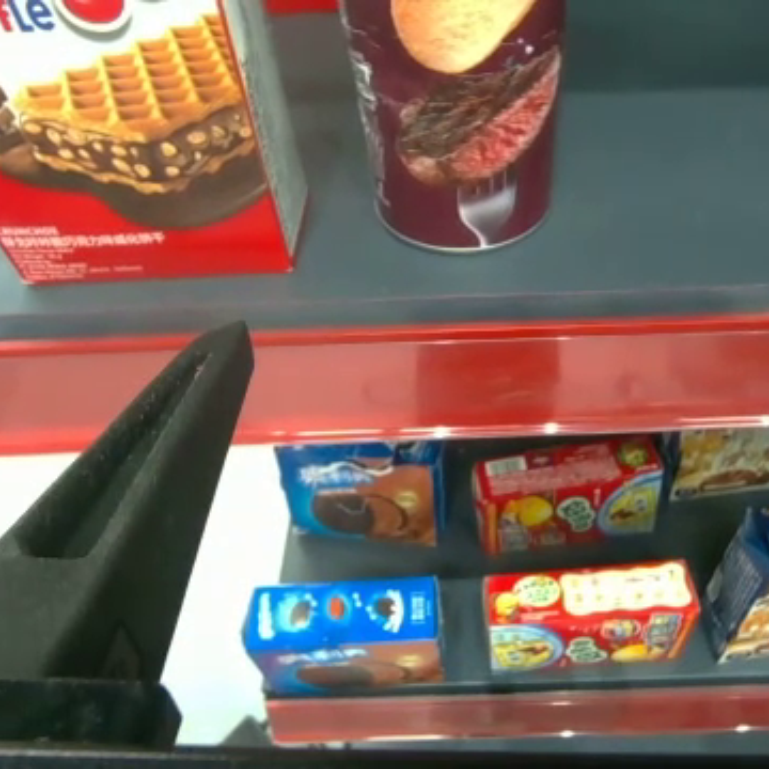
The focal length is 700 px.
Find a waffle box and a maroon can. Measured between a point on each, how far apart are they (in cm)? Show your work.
Waffle box: at (95, 110), depth ≈ 17.8 cm
Maroon can: at (456, 56), depth ≈ 18.1 cm
Difference in the image plane ≈ 9.4 cm
Depth difference = 18.1 - 17.8 = 0.3 cm
Distance = √(difference in the image plane² + depth difference²) = √(9.4² + 0.3²) = 9.4 cm
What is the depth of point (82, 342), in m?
0.212
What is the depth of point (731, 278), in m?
0.224
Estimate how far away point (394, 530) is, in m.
0.544
